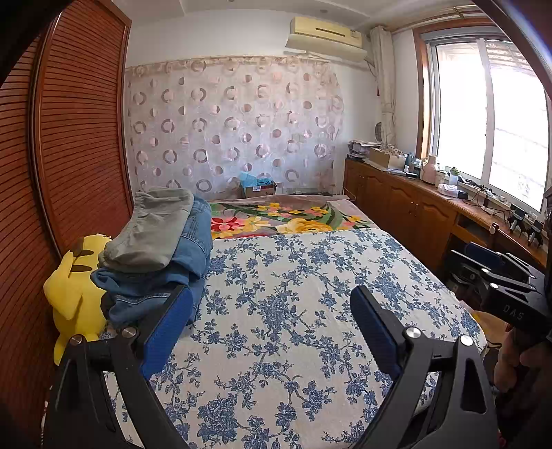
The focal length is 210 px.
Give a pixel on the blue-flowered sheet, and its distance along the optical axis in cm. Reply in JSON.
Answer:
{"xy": [293, 311], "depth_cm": 31.5}

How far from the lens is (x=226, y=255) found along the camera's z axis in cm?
44.5

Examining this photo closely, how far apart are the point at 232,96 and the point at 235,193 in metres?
0.977

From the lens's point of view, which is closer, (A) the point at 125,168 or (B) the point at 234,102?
(A) the point at 125,168

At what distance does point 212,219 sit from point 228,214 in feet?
0.362

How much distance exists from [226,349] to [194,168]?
6.459 ft

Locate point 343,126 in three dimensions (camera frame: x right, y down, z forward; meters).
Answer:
(0.776, -1.128, 1.990)

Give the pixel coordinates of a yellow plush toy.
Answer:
(72, 287)

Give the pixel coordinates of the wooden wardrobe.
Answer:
(69, 138)

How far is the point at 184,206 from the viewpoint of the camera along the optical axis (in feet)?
1.262

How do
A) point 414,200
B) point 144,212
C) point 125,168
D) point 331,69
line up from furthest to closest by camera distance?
1. point 331,69
2. point 414,200
3. point 125,168
4. point 144,212

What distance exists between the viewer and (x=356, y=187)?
6.761 ft

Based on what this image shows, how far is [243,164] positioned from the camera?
6.630 feet

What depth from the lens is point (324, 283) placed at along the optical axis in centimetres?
37.6

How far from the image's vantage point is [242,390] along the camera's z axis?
0.647 ft

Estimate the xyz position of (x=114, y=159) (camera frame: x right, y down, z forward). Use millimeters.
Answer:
(-843, -391, 872)

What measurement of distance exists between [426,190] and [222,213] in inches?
55.98

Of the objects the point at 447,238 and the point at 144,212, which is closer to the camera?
the point at 144,212

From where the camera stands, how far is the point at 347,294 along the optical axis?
34.8 centimetres

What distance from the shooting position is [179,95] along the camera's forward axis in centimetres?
156.5
